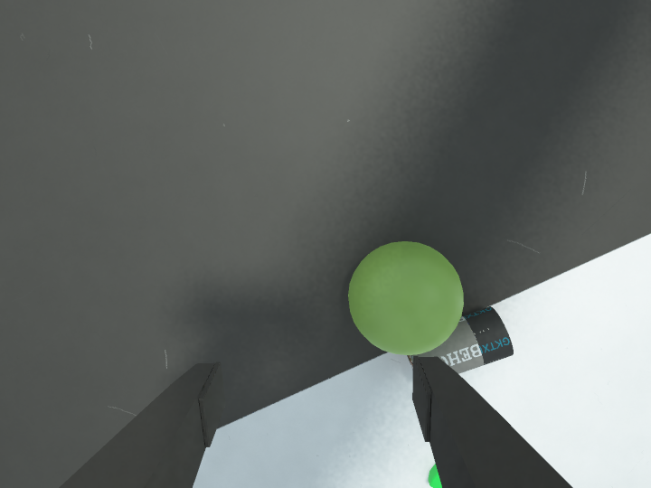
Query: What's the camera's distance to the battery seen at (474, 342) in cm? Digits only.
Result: 26.2
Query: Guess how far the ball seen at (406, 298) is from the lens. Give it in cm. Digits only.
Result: 22.1
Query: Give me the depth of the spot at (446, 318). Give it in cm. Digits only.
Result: 22.6
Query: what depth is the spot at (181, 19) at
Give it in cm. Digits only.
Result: 25.0
